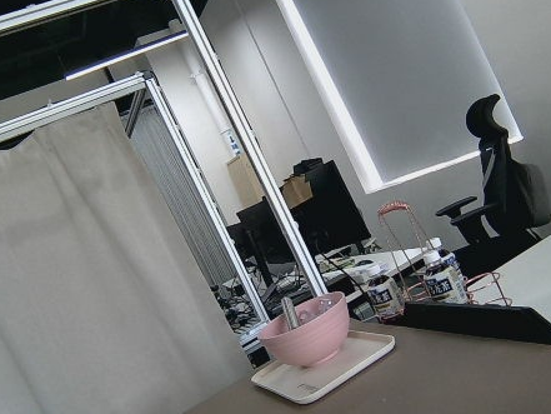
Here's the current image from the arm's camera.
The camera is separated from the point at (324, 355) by 4 ft.
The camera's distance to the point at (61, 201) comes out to 6 ft.
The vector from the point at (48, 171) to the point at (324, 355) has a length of 4 ft.
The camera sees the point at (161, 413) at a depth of 6 ft.
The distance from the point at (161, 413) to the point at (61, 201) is 2 ft.
